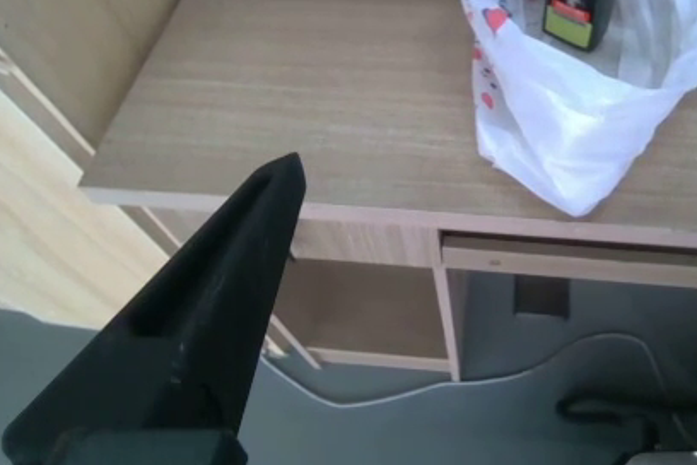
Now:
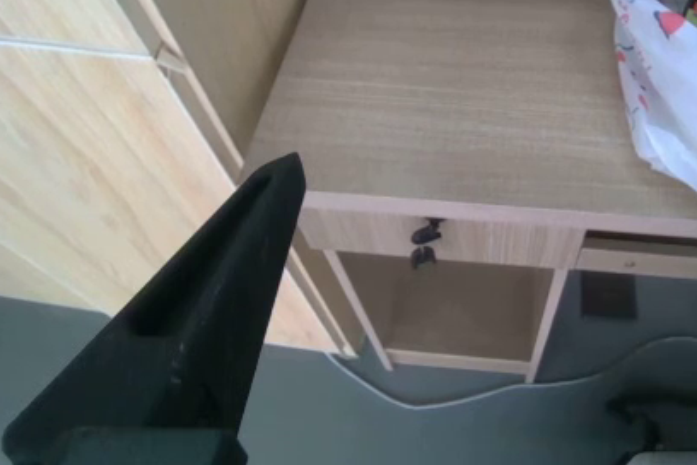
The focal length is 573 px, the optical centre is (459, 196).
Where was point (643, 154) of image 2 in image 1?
[483, 153]
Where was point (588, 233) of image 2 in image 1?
[441, 232]
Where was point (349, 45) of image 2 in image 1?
[214, 45]
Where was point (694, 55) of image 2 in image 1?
[514, 53]
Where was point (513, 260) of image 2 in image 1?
[381, 259]
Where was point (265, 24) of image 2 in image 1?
[126, 25]
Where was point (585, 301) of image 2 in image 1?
[516, 301]
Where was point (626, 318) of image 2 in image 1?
[558, 317]
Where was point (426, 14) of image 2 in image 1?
[296, 13]
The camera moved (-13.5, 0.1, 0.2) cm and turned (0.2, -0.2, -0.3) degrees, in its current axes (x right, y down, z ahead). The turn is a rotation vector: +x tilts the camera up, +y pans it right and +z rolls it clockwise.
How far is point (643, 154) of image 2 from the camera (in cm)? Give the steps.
In image 1: (483, 153)
Lens distortion: small
Without the rotation = (483, 153) rotated by (-0.2, 0.2, 0.3) degrees = (485, 155)
Shift in x = 485 - 643 = -158 px
Pixels from centre = 485 - 459 = 26 px
Depth = (focal length * move right - pixels from centre * move ahead) / shift = (573 * (-13.5) - 26 * 0.2) / (-158) = (-7735.5 - 5.2) / (-158) = -7740.7 / (-158) = 49.0 cm
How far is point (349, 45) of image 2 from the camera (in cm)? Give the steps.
In image 1: (214, 45)
Lens distortion: small
Without the rotation = (214, 45) rotated by (-0.2, 0.2, 0.3) degrees = (217, 46)
Shift in x = 217 - 349 = -132 px
Pixels from centre = 217 - 459 = -242 px
Depth = (focal length * move right - pixels from centre * move ahead) / shift = (573 * (-13.5) - (-242) * 0.2) / (-132) = (-7735.5 - (-48.4)) / (-132) = -7687.1 / (-132) = 58.2 cm
